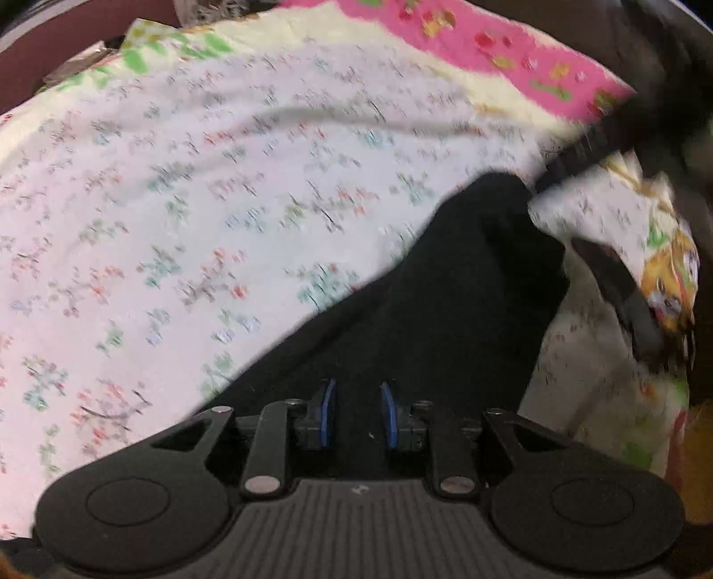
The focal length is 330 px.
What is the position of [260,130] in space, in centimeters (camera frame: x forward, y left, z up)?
(31.0, 10.5, 19.1)

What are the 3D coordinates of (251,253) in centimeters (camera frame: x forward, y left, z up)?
(21.9, 7.3, 3.8)

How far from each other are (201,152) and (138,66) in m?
0.358

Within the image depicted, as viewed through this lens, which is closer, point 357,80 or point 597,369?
point 597,369

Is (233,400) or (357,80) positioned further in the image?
(357,80)

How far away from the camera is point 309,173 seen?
0.276 meters

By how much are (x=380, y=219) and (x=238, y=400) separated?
0.171 meters

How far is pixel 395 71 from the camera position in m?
0.433

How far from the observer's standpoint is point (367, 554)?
4.1 centimetres

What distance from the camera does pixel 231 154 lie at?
11.04 inches

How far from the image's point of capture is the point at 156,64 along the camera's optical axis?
37.7 centimetres

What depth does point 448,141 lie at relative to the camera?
1.125ft

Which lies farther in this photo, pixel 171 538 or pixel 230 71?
pixel 230 71

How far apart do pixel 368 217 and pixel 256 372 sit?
151mm

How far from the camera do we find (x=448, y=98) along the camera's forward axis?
413 millimetres

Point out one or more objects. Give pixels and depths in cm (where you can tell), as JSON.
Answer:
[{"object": "floral sheet", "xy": [201, 201], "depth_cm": 24.1}, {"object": "black pants", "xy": [437, 303]}]

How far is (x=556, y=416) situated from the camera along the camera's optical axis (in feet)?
0.591

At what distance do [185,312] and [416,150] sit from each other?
0.893 feet
